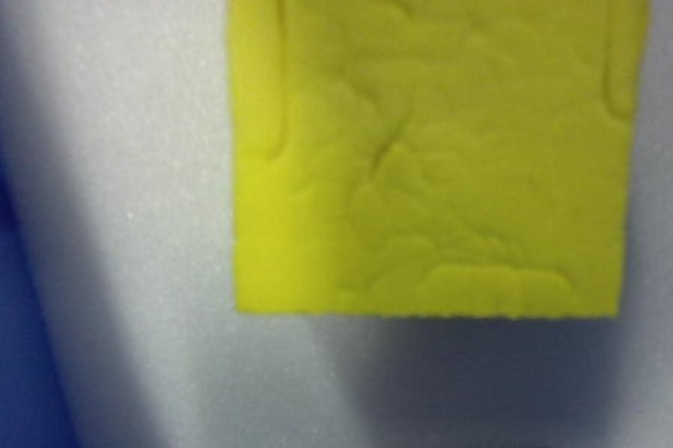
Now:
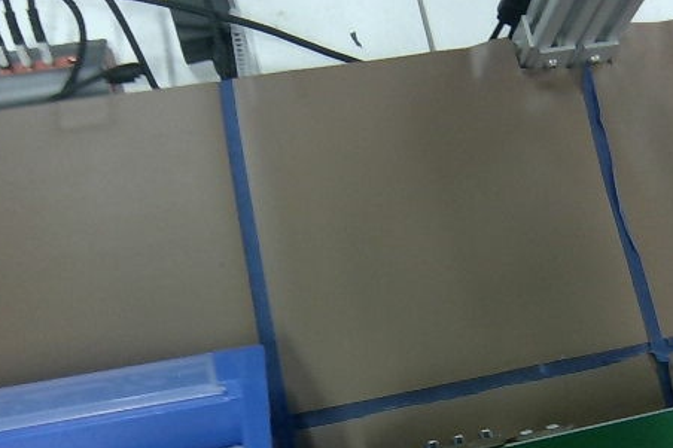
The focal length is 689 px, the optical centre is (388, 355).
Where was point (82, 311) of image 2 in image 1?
out of view
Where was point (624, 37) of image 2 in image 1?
out of view
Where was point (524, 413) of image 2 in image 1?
out of view
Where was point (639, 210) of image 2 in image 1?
out of view
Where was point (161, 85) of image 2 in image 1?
out of view
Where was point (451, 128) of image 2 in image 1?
out of view
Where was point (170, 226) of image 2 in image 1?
out of view
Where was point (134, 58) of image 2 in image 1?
out of view
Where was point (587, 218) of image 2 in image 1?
out of view
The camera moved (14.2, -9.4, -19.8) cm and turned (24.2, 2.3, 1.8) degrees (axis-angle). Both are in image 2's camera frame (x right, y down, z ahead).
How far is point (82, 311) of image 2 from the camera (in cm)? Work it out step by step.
Match in image 1: out of view, so can't triangulate
Depth ~ 42.0 cm
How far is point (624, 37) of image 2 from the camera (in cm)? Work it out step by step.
Match in image 1: out of view, so can't triangulate
Depth ~ 49.1 cm
